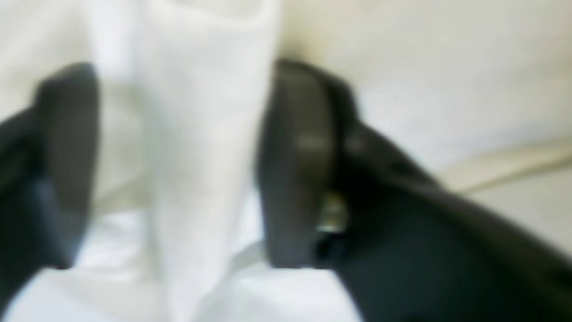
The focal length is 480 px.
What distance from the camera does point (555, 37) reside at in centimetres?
10.5

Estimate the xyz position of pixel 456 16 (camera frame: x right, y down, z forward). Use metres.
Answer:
(0.033, -0.030, 0.103)

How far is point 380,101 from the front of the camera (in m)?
0.118

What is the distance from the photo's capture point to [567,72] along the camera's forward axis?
11.0cm

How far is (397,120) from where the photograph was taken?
0.121 meters

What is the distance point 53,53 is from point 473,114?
0.100m

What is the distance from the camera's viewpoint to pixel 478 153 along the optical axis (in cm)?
12.5

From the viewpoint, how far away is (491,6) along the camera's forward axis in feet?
0.333

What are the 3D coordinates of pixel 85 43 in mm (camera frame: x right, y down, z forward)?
(-46, -27, 103)

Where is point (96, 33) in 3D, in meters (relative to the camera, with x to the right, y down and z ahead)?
(-0.042, -0.029, 0.101)

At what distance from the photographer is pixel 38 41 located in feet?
0.364

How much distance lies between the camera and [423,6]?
0.102m

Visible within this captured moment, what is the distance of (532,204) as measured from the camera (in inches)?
5.15
